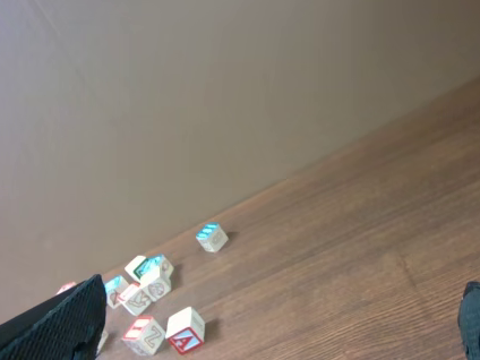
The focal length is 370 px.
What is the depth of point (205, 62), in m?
0.56
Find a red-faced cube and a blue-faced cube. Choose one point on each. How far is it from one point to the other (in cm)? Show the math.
Red-faced cube: pixel (187, 325), depth ≈ 37.7 cm
Blue-faced cube: pixel (212, 237), depth ≈ 54.0 cm
Difference in the image plane ≈ 6.0 cm
Depth difference = 54.0 - 37.7 = 16.3 cm
Straight-line distance = √(difference in the image plane² + depth difference²) = √(6.0² + 16.3²) = 17.4 cm
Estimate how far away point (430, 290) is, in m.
0.31
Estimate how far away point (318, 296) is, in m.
0.36
